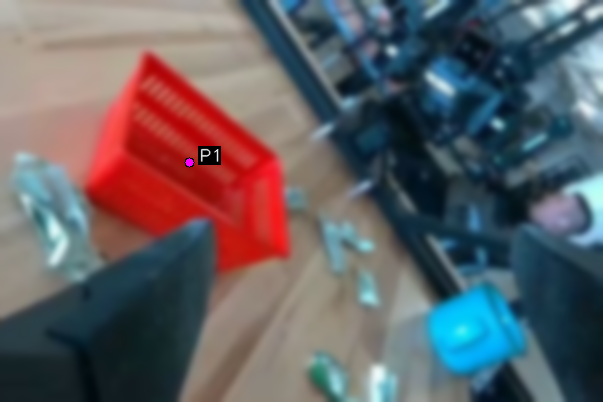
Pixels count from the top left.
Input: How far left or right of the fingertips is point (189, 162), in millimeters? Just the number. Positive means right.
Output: -126
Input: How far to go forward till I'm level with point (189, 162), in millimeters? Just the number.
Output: 294
